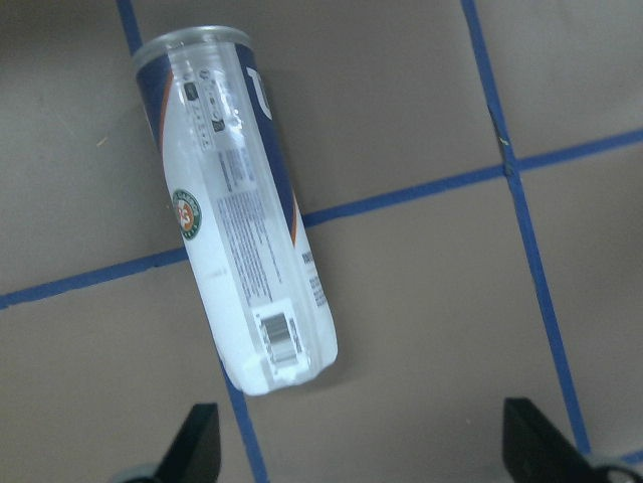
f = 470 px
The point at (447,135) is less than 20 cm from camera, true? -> no
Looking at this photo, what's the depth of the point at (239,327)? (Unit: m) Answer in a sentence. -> The depth of the point at (239,327) is 0.294 m.
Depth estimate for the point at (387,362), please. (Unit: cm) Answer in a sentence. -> The camera is separated from the point at (387,362) by 36.7 cm.
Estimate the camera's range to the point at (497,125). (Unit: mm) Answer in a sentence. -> The point at (497,125) sits 368 mm from the camera.
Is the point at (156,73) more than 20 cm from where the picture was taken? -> yes
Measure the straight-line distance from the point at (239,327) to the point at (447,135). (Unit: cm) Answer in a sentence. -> The Euclidean distance from the point at (239,327) to the point at (447,135) measures 21.6 cm.
